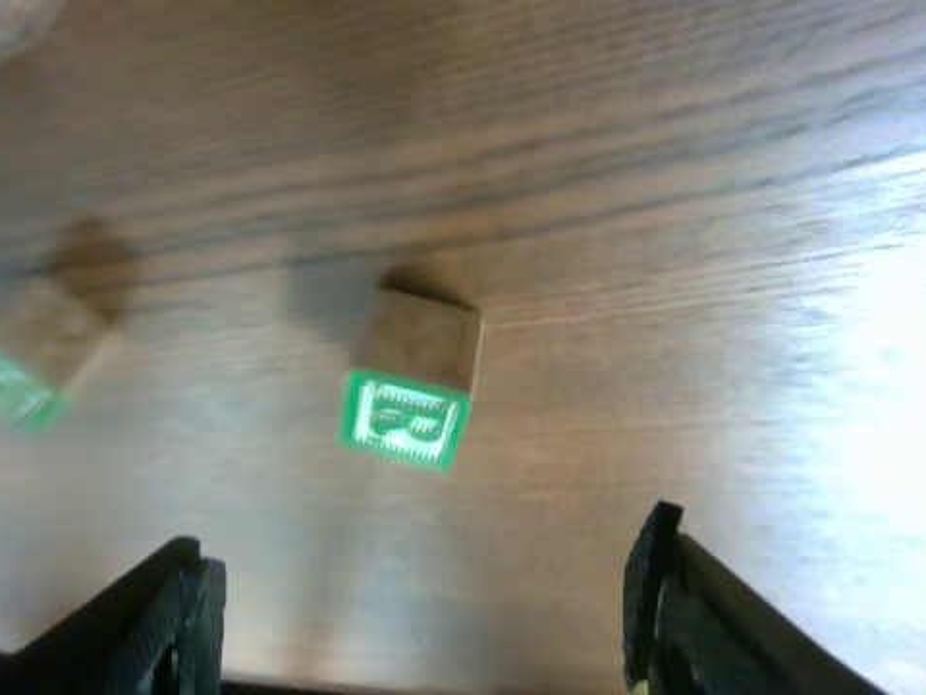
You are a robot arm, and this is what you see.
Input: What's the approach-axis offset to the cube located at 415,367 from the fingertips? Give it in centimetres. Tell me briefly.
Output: 6.5 centimeters in the pointing direction.
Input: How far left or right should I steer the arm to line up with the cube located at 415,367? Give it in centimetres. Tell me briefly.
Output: About 0.6 centimeters right.
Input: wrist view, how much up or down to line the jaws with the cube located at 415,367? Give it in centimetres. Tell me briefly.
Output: Target offset 0.3 centimeters up.
